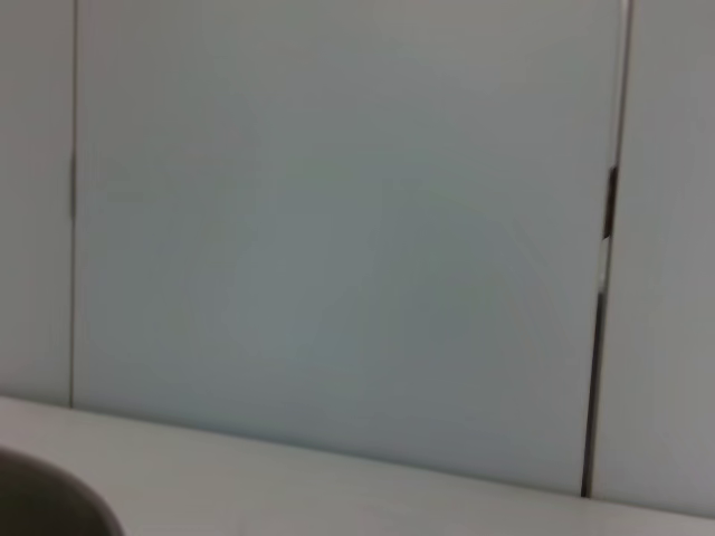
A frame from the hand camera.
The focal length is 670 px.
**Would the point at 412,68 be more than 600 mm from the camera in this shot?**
no

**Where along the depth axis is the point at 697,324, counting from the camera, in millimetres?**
~424 mm

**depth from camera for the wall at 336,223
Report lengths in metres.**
~0.485 m

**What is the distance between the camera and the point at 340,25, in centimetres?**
~46.8 cm

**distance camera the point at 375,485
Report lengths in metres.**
~0.476 m

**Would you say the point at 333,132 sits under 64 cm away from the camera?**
yes

